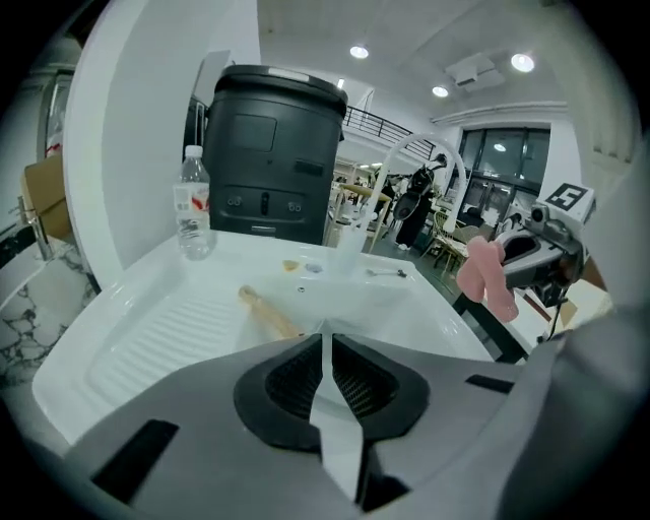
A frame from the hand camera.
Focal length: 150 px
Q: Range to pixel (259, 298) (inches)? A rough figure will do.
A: Roughly 12 inches.
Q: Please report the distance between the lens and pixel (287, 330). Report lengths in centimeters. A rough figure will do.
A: Roughly 29 centimeters.
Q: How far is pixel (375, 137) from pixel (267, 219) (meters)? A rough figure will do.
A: Roughly 6.00 meters.
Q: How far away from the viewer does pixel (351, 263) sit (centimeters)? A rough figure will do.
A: Roughly 35 centimeters.
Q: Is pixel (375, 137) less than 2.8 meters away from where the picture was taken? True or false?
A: False.
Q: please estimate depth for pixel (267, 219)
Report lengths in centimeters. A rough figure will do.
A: Roughly 59 centimeters.
